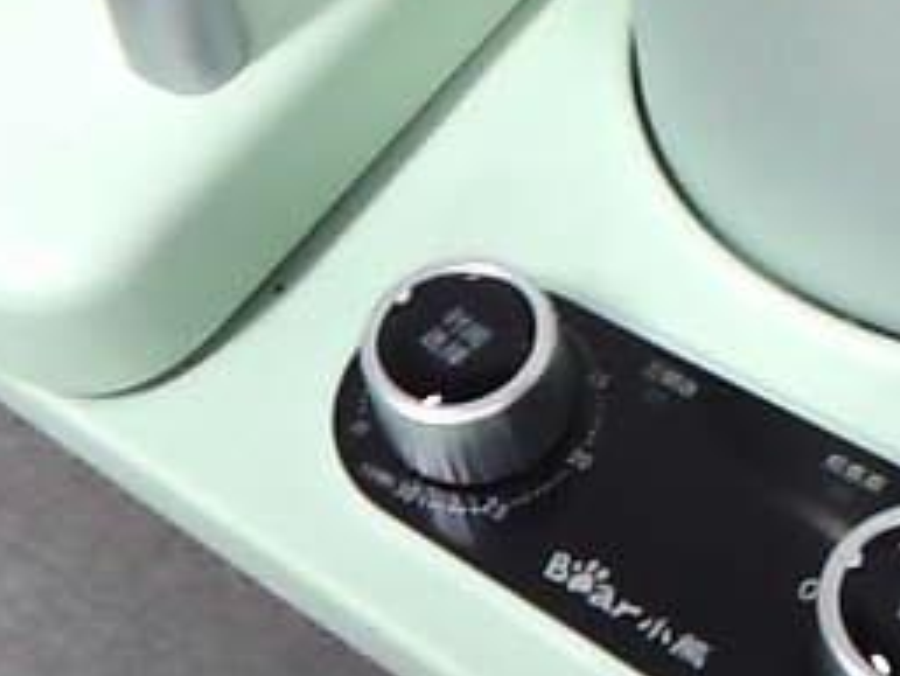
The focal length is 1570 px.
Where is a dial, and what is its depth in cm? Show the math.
Pixel: (467, 359)
Opposite edges: (423, 272), (516, 476)
Span in the image = √((516 − 423)² + (476 − 272)²) = 224 px
True span ≈ 3.7 cm
Depth = focal length × true span ÷ span in the image = 1570 × 3.7 ÷ 224 = 25.9 cm
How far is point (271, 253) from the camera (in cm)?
28.9
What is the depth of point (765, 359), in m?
0.264
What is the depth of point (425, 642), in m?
0.250
